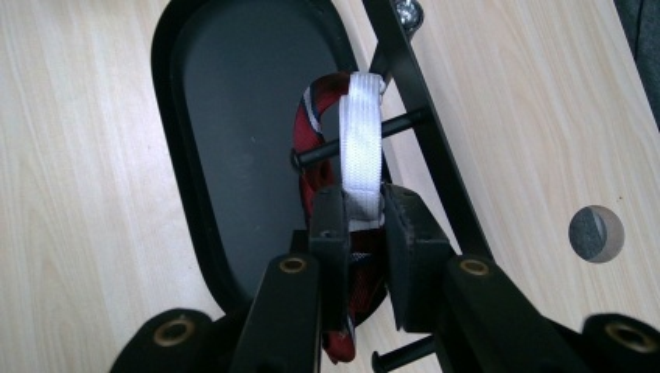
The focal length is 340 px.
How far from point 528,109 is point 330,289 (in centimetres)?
29.6

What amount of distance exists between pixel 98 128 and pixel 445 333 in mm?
313

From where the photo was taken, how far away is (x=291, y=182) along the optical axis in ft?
0.920

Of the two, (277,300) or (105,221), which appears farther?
(105,221)

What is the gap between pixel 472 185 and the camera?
289 millimetres

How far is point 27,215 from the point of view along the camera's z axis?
0.274 meters

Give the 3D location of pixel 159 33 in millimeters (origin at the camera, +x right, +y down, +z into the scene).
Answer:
(-138, -124, 273)

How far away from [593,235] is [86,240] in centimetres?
43.4

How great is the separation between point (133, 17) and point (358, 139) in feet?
0.960

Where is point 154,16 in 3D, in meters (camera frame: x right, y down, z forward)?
(-0.150, -0.147, 0.290)

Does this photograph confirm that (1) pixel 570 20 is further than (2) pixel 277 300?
Yes

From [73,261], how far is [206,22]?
0.227m

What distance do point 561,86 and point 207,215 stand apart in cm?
32.7

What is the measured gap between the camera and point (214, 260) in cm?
27.5

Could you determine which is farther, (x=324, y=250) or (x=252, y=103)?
(x=252, y=103)

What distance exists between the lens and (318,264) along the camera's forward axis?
70 mm

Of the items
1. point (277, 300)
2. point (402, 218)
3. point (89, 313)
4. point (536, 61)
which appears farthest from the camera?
point (536, 61)

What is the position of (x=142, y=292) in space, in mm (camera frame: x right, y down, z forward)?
(-152, 87, 273)

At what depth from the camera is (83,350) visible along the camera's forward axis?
268 mm

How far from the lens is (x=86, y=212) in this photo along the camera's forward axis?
0.276m

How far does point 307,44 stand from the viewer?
11.38 inches

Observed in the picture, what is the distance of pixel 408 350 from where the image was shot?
0.084m

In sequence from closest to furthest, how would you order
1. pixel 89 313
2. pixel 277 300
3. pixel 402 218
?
pixel 277 300 → pixel 402 218 → pixel 89 313
